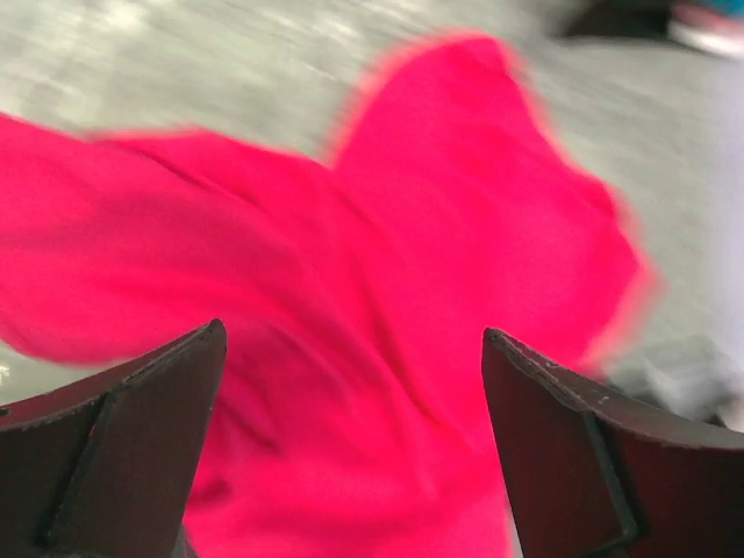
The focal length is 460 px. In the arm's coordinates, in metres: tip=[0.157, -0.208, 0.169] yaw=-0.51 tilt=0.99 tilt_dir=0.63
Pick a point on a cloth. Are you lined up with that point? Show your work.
Cloth: pixel (355, 270)
Where the gripper would land if lowered vertically: (239, 308)
Offset right in the picture ≈ 0.079 m
Offset up in the picture ≈ 0.022 m
Picture right, in the arm's axes = (cos(yaw), sin(yaw)) = (cos(-0.51), sin(-0.51)) = (0.873, -0.488)
Picture up, in the arm's axes = (-sin(yaw), cos(yaw)) = (0.488, 0.873)
Move = offset right × picture right + offset up × picture up = 0.079 × (0.873, -0.488) + 0.022 × (0.488, 0.873) = (0.080, -0.019) m
Target = tip + move = (0.157, -0.208) + (0.080, -0.019) = (0.237, -0.227) m
Length of the move = √(0.080² + (-0.019)²) = 0.082 m
Lined up (within 0.02 m)? 0.082 ≥ 0.02, so no
